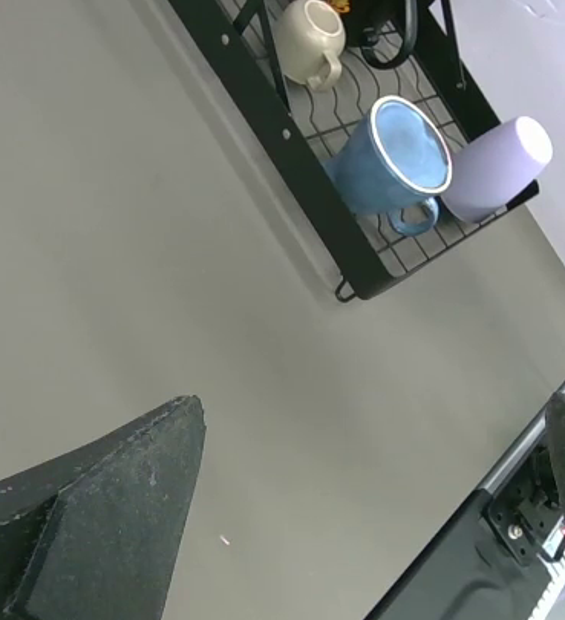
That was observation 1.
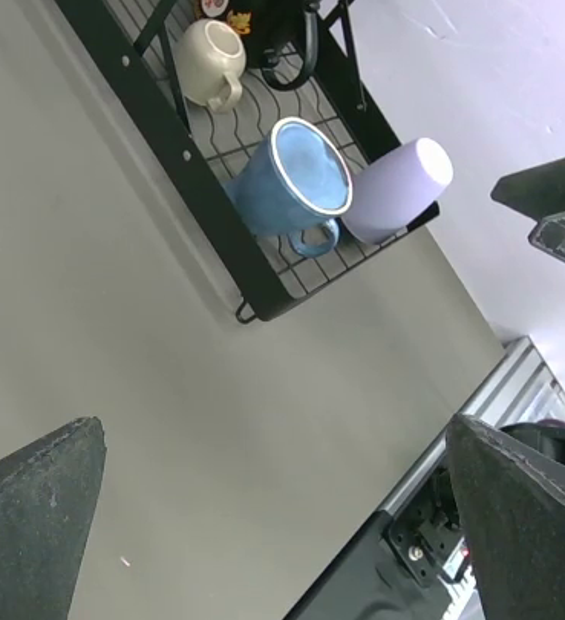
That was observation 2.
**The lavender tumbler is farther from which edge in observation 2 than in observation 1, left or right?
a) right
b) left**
a) right

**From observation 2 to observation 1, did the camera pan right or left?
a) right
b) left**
b) left

